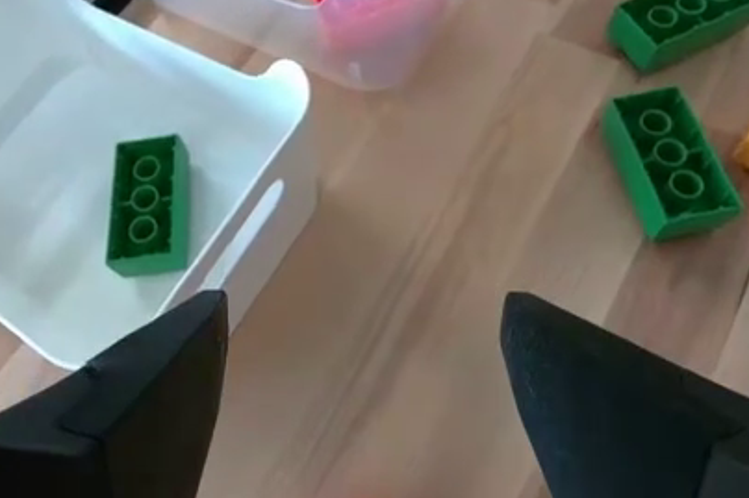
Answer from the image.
Operator: Pushing the green block @ (694, 10) rightward: does that bring it nearer the image centre?
a) yes b) no
Robot: b
Operator: Which way should the camera pan to bring the green block @ (694, 10) to the middle of the frame: left or right?
a) right b) left
Robot: a
